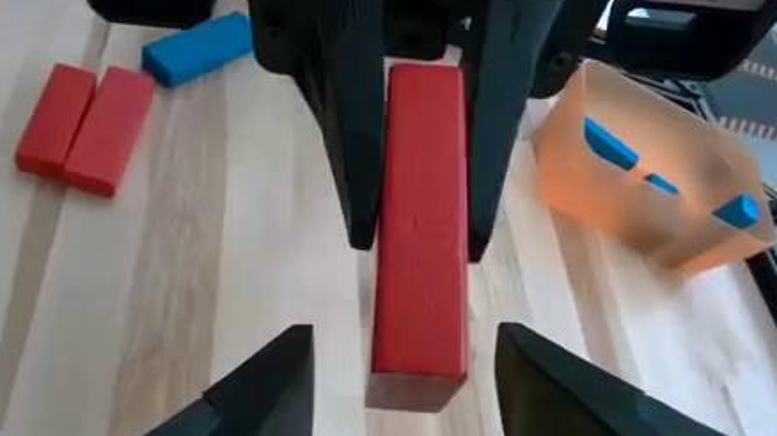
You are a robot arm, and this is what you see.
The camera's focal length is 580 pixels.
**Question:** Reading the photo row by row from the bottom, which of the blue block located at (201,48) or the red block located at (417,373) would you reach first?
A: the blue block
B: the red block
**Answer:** B: the red block

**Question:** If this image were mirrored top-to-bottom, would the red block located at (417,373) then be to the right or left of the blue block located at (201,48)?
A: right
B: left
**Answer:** A: right

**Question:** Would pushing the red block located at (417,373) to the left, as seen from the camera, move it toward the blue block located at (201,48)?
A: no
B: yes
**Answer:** B: yes

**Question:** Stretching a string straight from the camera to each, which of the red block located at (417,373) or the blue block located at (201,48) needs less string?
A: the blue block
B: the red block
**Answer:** B: the red block

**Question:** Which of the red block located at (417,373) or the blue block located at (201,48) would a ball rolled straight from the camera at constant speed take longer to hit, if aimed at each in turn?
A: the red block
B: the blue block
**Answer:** B: the blue block

